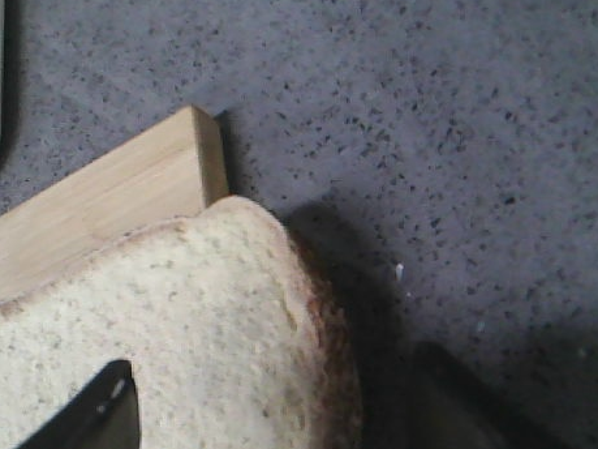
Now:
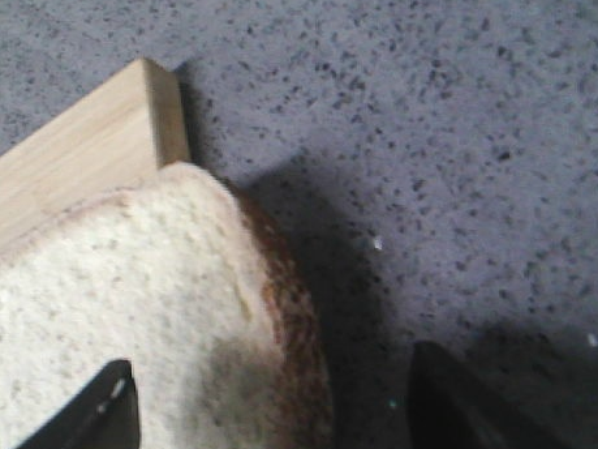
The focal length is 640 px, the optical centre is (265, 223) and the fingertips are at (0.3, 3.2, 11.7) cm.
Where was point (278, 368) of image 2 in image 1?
[320, 368]
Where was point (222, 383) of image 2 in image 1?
[270, 381]
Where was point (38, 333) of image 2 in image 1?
[96, 340]
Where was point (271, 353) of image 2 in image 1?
[315, 355]
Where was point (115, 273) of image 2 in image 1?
[171, 288]
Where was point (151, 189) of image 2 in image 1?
[207, 218]
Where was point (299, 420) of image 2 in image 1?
[337, 412]
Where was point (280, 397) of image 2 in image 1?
[322, 392]
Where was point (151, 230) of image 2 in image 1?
[206, 252]
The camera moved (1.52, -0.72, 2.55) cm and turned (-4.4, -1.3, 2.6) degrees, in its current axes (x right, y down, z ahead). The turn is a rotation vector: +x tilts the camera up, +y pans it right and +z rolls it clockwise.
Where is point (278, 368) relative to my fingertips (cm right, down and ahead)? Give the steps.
Same point in image 1: (320, 368)
Lens distortion: small
Without the rotation = (320, 368) rotated by (4.4, 1.3, -2.6) degrees = (339, 314)
Shift in x = 339 - 278 = 61 px
Pixels from centre = 339 - 265 = 74 px
Depth = (focal length * move right - pixels from centre * move ahead) / shift = (640 * 1.52 - 74 * 2.55) / 61 = (972.8 - 188.7) / 61 = 784.1 / 61 = 12.9 cm
Right of the camera = (x - centre x) * depth / focal length = (278 - 265) * 12.9 / 640 = 0.3 cm
Down from the camera = (y - centre y) * depth / focal length = (368 - 223) * 12.9 / 640 = 2.9 cm
Offset = (right, down, depth) - fingertips = (0.3, 2.9, 12.9) - (0.3, 3.2, 11.7) = (0.0, -0.3, 1.2) cm
Between the fingers? maybe
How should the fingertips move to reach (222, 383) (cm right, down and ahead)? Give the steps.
Same point in image 1: (270, 381)
Lens distortion: small
Without the rotation = (270, 381) rotated by (4.4, 1.3, -2.6) degrees = (290, 329)
Shift in x = 290 - 222 = 68 px
Pixels from centre = 290 - 265 = 25 px
Depth = (focal length * move right - pixels from centre * move ahead) / shift = (640 * 1.52 - 25 * 2.55) / 68 = (972.8 - 63.75) / 68 = 909.05 / 68 = 13.4 cm
Right of the camera = (x - centre x) * depth / focal length = (222 - 265) * 13.4 / 640 = -0.9 cm
Down from the camera = (y - centre y) * depth / focal length = (383 - 223) * 13.4 / 640 = 3.4 cm
Offset = (right, down, depth) - fingertips = (-0.9, 3.4, 13.4) - (0.3, 3.2, 11.7) = (-1.2, 0.2, 1.7) cm
Between the fingers? no
